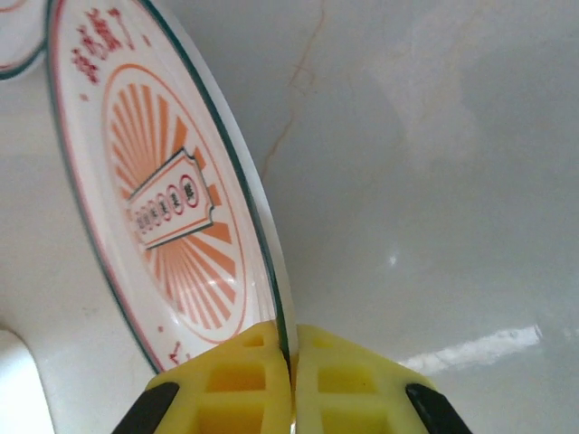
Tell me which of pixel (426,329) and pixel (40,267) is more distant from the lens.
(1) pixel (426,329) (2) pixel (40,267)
2

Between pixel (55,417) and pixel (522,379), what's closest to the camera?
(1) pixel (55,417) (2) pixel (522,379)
2

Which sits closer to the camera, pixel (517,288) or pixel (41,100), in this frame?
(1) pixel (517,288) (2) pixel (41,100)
1

